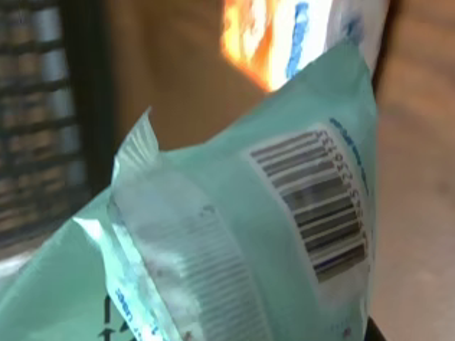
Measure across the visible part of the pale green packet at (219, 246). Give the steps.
True span: about 3.9 cm
Edge pixels: (120, 246), (373, 246)
Span in the image = 373 - 120 = 253 px
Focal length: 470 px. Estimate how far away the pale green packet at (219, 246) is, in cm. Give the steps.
Distance = focal length * true span / span in the image = 470 * 3.9 / 253 = 7.2 cm
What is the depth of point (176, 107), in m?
0.33
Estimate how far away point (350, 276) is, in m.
0.07
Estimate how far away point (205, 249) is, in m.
0.06
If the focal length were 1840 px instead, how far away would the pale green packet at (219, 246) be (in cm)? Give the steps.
Distance = focal length * true span / span in the image = 1840 * 3.9 / 253 = 28.4 cm
